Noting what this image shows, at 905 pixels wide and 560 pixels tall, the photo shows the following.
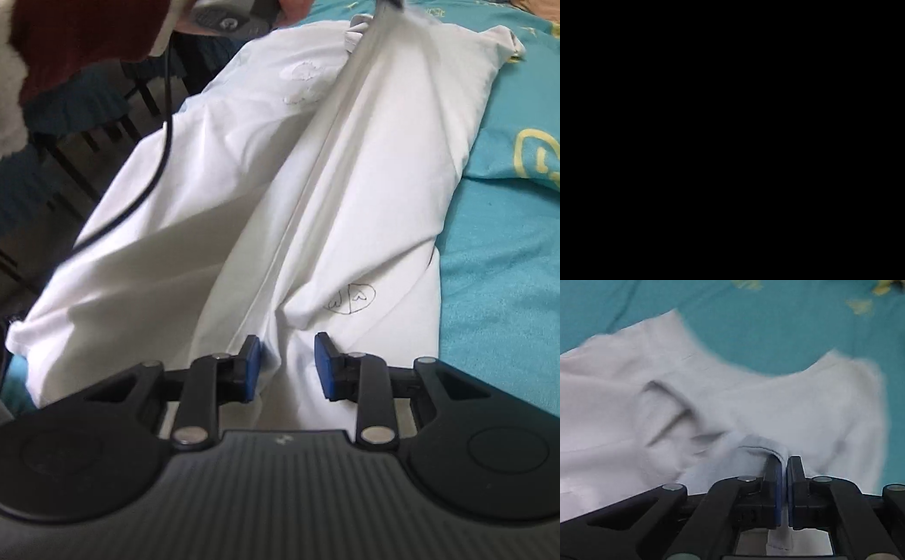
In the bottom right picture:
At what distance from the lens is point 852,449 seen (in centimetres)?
26.7

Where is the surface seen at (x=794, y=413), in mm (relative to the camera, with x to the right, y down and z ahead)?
(51, -5, 278)

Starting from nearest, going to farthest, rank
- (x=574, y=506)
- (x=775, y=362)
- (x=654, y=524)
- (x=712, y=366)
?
(x=654, y=524) → (x=574, y=506) → (x=712, y=366) → (x=775, y=362)

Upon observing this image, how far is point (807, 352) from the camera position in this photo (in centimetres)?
38.6

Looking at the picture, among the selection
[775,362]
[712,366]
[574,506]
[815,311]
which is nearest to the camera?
[574,506]

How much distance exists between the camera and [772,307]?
1.374 feet

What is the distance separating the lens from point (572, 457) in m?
0.21

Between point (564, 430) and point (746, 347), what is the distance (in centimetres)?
21.3

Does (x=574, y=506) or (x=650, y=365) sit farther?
(x=650, y=365)

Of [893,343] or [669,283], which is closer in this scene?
[669,283]

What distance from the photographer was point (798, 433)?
10.42 inches

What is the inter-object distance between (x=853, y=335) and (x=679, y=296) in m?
0.24

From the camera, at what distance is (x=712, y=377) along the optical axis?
303mm

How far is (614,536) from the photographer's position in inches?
2.84

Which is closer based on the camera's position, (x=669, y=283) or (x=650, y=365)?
(x=650, y=365)

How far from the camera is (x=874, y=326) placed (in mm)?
485

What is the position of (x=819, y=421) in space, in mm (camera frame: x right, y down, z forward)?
(72, 1, 279)

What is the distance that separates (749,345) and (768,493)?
27.6 centimetres

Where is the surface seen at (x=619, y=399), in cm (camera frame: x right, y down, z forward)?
(-8.1, -1.3, 23.5)

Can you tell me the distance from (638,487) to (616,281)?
0.26 meters

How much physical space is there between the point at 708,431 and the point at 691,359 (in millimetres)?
104

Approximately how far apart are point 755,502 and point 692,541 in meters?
0.04

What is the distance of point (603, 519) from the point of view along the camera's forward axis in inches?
3.28
